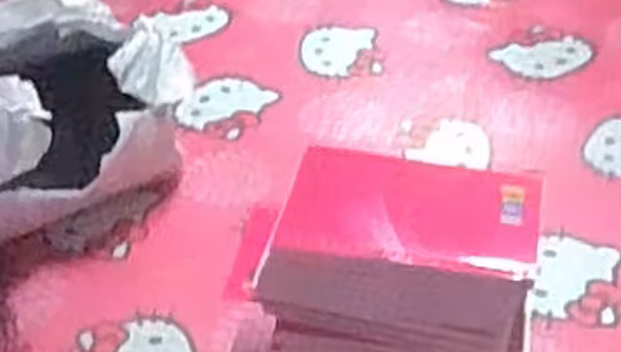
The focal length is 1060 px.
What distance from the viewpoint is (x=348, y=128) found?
83.2 cm

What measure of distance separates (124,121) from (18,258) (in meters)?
0.12

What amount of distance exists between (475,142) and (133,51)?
0.887 feet

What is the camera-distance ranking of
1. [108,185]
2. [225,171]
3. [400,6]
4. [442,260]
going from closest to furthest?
[442,260] → [108,185] → [225,171] → [400,6]

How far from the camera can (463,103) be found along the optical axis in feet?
2.80

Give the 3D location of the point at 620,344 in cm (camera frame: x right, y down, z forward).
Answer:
(18.8, 10.2, 65.7)

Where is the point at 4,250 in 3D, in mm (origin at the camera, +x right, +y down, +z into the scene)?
(-212, 51, 728)

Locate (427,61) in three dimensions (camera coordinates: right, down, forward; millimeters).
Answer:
(99, -97, 899)

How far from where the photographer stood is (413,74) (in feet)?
2.91

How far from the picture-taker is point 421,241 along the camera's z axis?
53.7 cm

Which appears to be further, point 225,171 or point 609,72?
point 609,72

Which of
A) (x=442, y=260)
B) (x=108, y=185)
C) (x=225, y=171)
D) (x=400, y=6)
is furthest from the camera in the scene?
(x=400, y=6)

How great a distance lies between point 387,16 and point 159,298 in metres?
0.39

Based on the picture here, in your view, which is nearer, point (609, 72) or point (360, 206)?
point (360, 206)

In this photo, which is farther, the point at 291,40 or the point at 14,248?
the point at 291,40

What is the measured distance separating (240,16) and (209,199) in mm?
273

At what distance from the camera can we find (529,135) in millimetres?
821

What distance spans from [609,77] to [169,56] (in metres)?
0.37

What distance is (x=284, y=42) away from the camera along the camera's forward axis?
93.3 cm

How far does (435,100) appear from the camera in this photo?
0.85 m

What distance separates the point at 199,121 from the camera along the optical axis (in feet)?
2.77

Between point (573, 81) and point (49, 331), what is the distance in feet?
1.55

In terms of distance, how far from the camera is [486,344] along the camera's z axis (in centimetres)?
56.0
